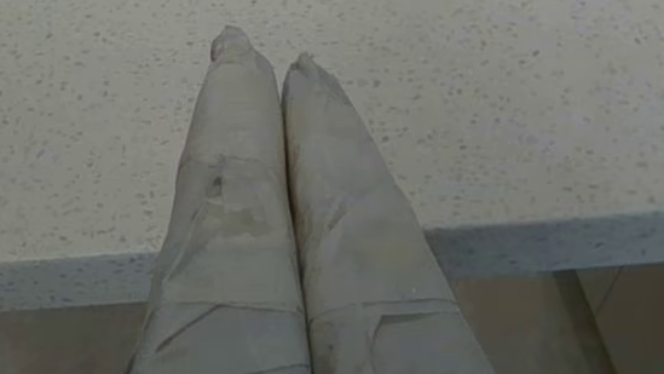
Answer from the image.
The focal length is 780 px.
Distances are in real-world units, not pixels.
1. What is the Euclidean distance between point (506, 96) and point (417, 150)? Tell me briefly.
roughly 57 millimetres
2. Point (310, 6) vs point (107, 280): how much deeper into the scene is the first? Tell me briefly.
Something like 97 millimetres.
3. What's the camera depth reading for point (61, 144)? Tell me briefly.
Close to 356 millimetres.
4. Say how much deeper point (554, 332) sits than point (506, 96). Tell me briefly.
Point (554, 332) is 875 millimetres farther back.
5. Judge whether point (579, 56) lies more than 310 millimetres away from the camera.
Yes.
6. How far away does point (417, 150) sit from the point where this was shot? Tell me briefly.
Close to 365 millimetres.
7. How far would I have to move to get from point (554, 332) to point (61, 144) in a straight line? Tell me briefly.
Roughly 1045 millimetres in a straight line.
